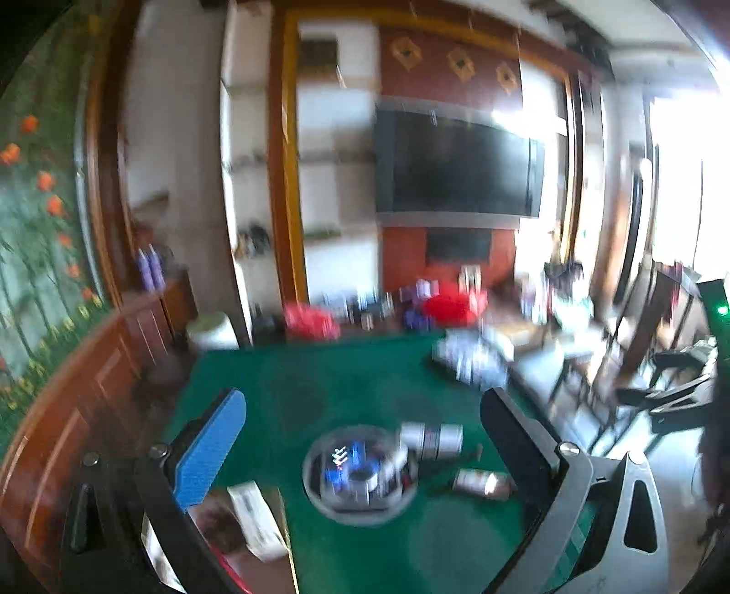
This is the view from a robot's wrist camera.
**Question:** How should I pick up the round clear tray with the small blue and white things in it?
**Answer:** Keep it level so nothing spills.

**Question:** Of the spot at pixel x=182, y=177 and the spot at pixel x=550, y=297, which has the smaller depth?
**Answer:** The spot at pixel x=182, y=177

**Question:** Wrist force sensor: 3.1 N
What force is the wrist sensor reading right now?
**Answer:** The wrist force sensor reads 3.1 N.

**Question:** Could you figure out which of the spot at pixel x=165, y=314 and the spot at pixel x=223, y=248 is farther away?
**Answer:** The spot at pixel x=223, y=248

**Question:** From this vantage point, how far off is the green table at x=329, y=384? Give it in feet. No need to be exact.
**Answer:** 2 feet

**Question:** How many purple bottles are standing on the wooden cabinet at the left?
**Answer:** There are two purple bottles on the cabinet.

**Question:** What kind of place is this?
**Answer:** It looks like a living room with a large screen on the wall and shelves around it.

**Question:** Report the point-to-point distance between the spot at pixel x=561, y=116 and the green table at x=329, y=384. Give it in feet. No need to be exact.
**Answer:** 8 feet

